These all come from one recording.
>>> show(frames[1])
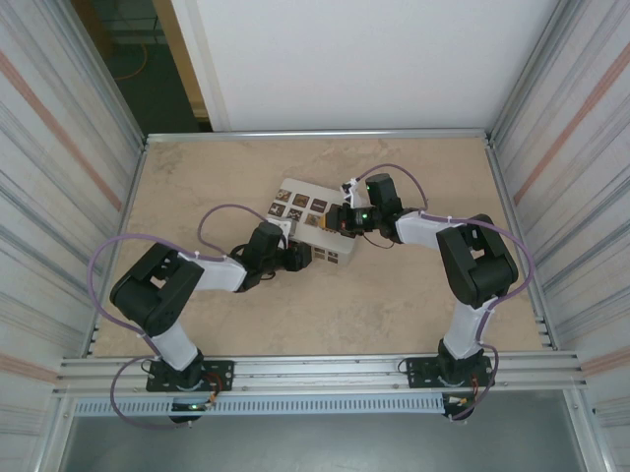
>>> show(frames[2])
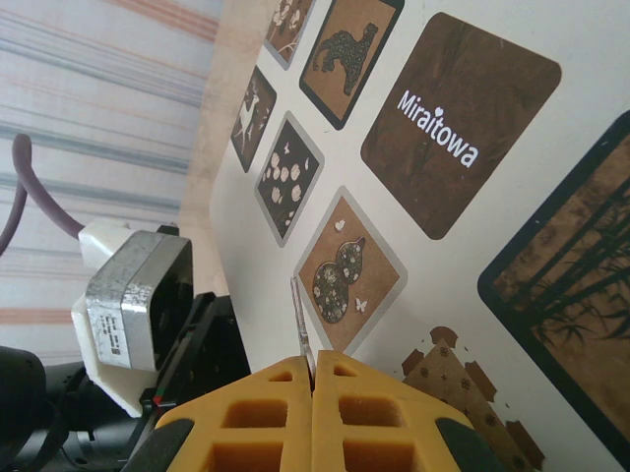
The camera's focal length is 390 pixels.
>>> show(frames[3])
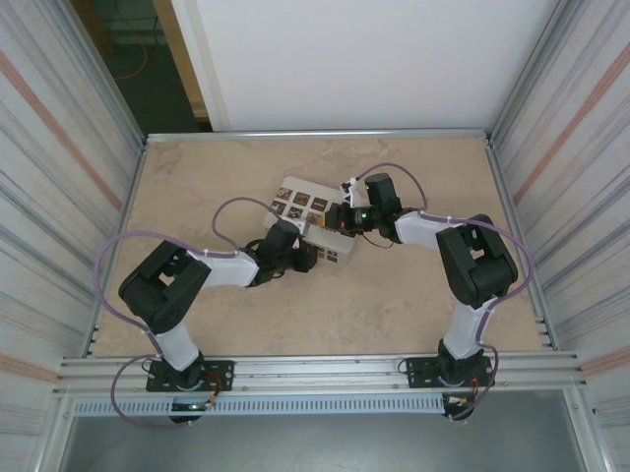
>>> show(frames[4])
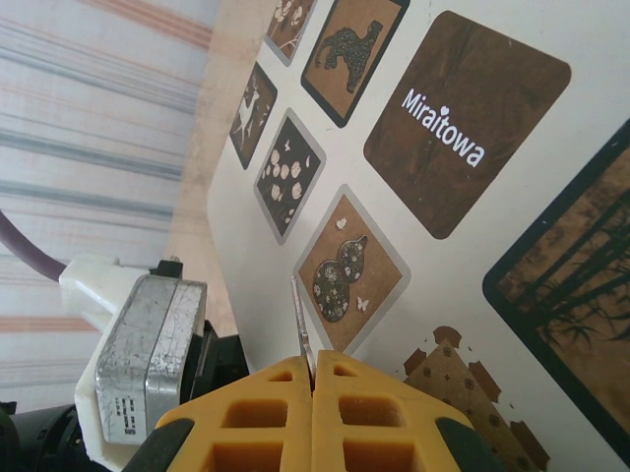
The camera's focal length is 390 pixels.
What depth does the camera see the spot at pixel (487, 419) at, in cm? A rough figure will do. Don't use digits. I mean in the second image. Seven centimetres
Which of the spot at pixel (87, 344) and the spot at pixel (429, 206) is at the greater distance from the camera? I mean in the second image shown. The spot at pixel (87, 344)
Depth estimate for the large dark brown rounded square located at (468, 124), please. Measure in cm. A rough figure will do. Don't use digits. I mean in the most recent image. Eight centimetres
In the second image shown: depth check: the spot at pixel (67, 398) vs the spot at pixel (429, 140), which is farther The spot at pixel (67, 398)
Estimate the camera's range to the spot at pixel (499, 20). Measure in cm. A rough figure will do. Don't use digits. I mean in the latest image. Eight centimetres
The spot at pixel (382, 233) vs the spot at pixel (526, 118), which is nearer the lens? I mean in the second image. The spot at pixel (526, 118)
